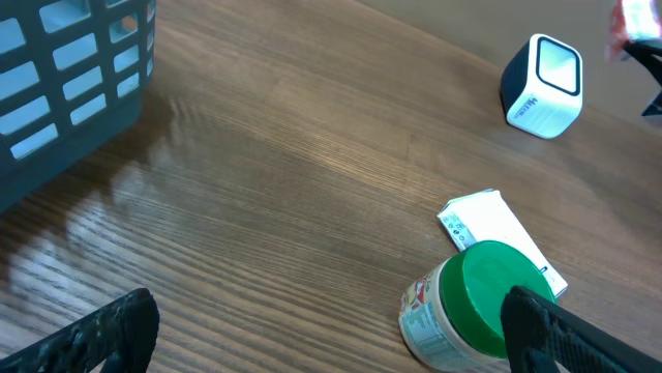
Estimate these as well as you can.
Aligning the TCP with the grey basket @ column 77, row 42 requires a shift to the left.
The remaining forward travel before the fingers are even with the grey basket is 119 mm.
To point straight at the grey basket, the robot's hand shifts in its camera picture up.
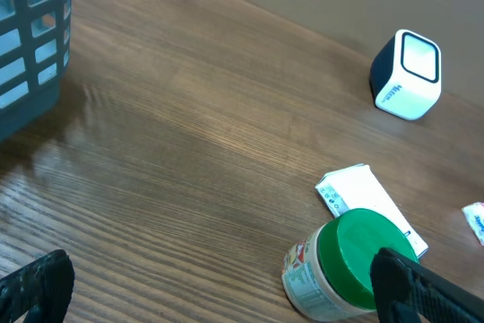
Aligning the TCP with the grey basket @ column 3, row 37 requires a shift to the left.
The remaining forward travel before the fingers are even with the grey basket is 120 mm.
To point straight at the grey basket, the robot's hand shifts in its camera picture up.
